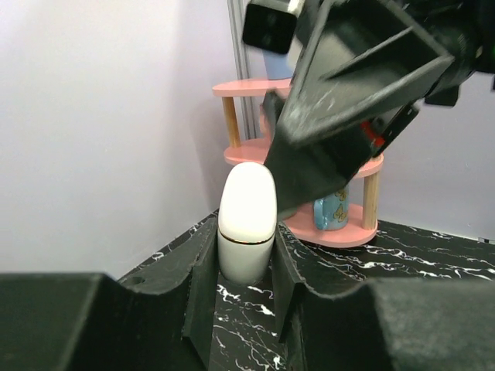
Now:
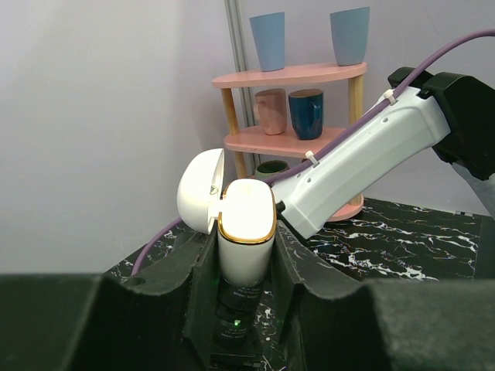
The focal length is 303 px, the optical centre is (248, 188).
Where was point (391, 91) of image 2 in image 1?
moved
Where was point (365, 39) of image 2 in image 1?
hidden
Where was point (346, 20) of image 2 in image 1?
hidden
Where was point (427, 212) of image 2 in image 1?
[448, 238]
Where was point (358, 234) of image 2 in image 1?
[374, 263]
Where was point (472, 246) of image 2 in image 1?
out of view
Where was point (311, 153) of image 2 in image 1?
moved
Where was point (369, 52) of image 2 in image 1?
hidden
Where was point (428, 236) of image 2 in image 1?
[454, 268]
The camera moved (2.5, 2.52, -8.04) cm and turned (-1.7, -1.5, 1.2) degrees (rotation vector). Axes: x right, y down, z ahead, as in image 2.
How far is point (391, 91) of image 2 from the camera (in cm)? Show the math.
Match in image 1: it moved, so can't triangulate
Depth: about 30.2 cm
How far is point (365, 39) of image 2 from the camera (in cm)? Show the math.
Match in image 1: hidden, so can't triangulate
Depth: about 63.1 cm
